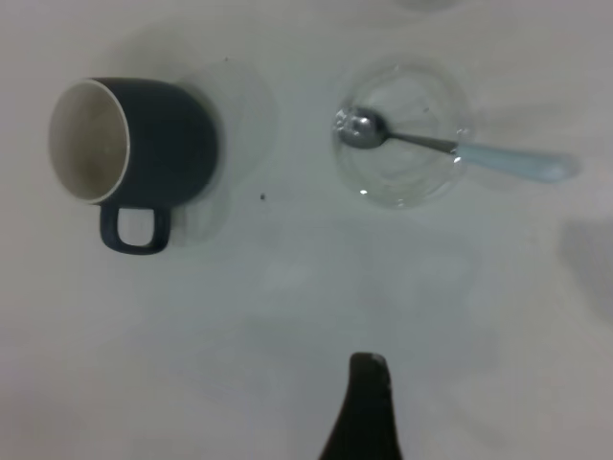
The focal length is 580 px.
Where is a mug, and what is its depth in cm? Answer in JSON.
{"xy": [132, 141], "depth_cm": 36.1}
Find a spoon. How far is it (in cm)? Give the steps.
Location: (360, 126)
Opposite edges: (335, 122), (576, 171)
Size in the image = sqrt((576 - 335)^2 + (171 - 122)^2) = 246 px
Physical size ≈ 15.0 cm
Depth = focal length * physical size / size in the image = 580 * 15.0 / 246 = 35.4 cm
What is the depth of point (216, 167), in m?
0.441
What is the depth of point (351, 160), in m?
0.387
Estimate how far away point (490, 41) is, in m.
0.341
